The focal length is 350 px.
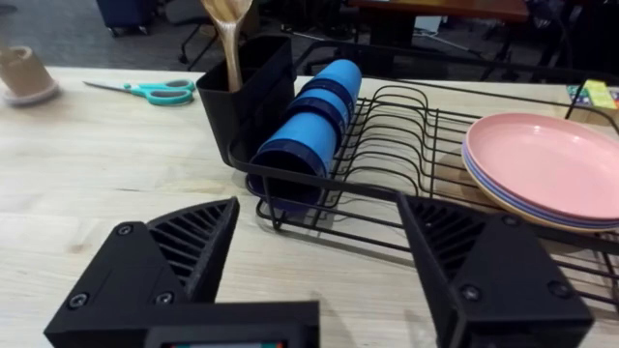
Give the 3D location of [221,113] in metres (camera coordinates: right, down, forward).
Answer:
(-0.089, -0.054, 0.344)

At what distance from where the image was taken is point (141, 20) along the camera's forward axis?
10.910ft

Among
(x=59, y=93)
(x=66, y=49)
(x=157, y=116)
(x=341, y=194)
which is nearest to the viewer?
(x=341, y=194)

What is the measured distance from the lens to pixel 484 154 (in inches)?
15.94

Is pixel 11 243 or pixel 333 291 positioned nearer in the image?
pixel 333 291

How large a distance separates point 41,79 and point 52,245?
345 millimetres

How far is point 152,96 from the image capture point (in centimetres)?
56.6

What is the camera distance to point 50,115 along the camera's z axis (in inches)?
21.13

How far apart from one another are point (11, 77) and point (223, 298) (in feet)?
1.649

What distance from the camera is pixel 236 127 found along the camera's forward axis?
351 millimetres

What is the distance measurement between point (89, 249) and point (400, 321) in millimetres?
302

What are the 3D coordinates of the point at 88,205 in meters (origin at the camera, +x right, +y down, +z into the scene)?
(-0.251, 0.041, 0.394)

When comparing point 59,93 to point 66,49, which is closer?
point 59,93

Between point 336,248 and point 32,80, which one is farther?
point 32,80

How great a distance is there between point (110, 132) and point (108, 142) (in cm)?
2.5

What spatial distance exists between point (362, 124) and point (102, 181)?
1.142ft

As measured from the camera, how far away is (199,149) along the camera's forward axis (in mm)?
474

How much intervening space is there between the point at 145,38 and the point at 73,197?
10.960 ft

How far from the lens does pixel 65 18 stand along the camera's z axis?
3625mm

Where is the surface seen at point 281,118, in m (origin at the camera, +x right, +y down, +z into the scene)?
(-0.037, -0.059, 0.408)

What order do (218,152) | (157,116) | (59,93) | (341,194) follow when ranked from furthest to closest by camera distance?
(59,93)
(157,116)
(218,152)
(341,194)

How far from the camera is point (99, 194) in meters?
0.408

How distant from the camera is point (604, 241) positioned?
9.43 inches
